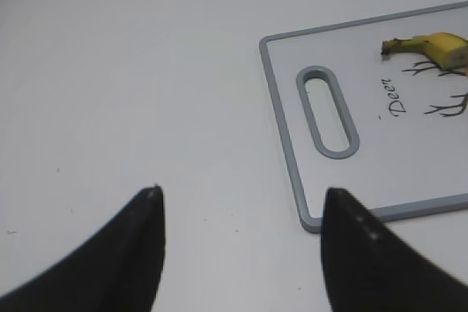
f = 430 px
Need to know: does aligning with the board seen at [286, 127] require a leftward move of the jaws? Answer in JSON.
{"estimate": false}
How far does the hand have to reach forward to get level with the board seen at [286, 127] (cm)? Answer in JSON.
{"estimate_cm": 27.0}
